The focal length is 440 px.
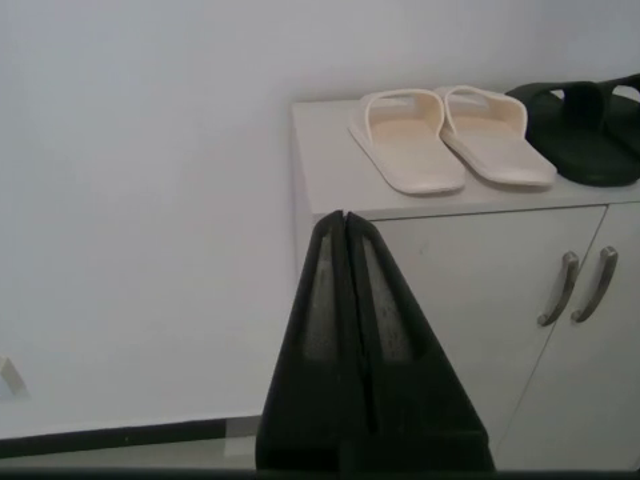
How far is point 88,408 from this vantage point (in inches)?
28.54

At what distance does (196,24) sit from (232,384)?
56.0 centimetres

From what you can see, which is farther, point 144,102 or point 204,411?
point 204,411

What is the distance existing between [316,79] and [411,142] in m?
0.189

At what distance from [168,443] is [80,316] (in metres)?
0.328

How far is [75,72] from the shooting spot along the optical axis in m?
0.446

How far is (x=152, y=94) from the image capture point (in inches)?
18.47

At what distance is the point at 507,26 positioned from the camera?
0.494 meters

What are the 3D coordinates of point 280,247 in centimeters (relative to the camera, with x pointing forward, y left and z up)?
(59.8, 5.6, -1.1)

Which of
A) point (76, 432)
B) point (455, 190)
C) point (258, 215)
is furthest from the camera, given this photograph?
point (76, 432)

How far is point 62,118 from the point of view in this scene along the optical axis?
0.467m

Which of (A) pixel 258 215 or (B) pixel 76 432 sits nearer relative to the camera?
(A) pixel 258 215

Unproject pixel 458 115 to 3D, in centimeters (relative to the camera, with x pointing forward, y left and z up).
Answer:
(38.3, -12.0, 10.9)

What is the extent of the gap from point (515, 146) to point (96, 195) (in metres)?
0.464

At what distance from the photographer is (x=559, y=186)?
1.084 ft

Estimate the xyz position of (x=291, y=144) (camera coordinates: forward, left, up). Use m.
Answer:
(0.517, 0.036, 0.114)

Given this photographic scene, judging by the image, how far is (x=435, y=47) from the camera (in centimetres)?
49.3

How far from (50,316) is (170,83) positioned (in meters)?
0.388

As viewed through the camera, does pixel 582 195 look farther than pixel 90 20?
No

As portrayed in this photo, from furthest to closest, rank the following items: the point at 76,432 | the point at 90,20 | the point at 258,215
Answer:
the point at 76,432, the point at 258,215, the point at 90,20

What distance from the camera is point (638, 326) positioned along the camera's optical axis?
420 millimetres

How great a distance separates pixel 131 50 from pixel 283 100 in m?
0.167

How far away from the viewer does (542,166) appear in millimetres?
319
